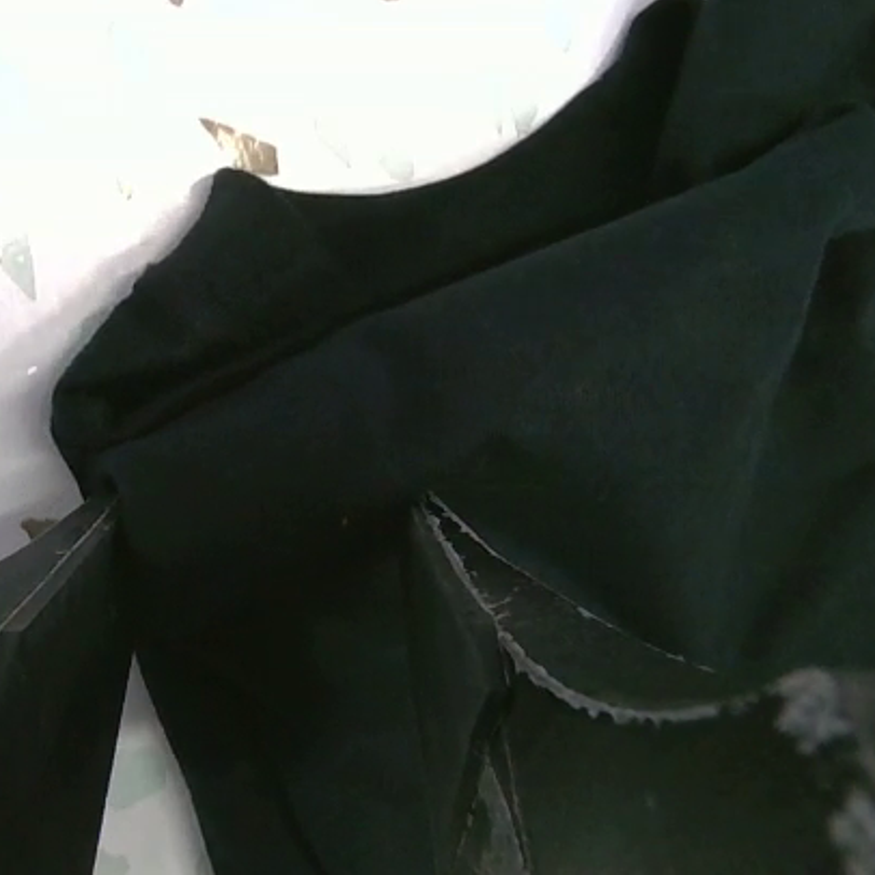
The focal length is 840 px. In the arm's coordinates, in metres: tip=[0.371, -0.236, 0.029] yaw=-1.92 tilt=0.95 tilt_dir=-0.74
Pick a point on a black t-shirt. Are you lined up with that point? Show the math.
Black t-shirt: pixel (585, 337)
Spot straight below the gripper: (271, 503)
Offset right in the picture ~ 0.062 m
Offset up in the picture ~ 0.030 m
Picture right, in the arm's axes = (cos(yaw), sin(yaw)) = (cos(-1.92), sin(-1.92)) = (-0.342, -0.940)
Picture up, in the arm's axes = (-sin(yaw), cos(yaw)) = (0.940, -0.342)
Move = offset right * picture right + offset up * picture up = 0.062 * (-0.342, -0.940) + 0.030 * (0.940, -0.342) = (0.007, -0.069) m
Goal = tip + move = (0.371, -0.236) + (0.007, -0.069) = (0.378, -0.305) m
Length of the move = sqrt(0.007**2 + (-0.069)**2) = 0.069 m
Lined up (within 0.02 m)? 0.069 >= 0.02, so no
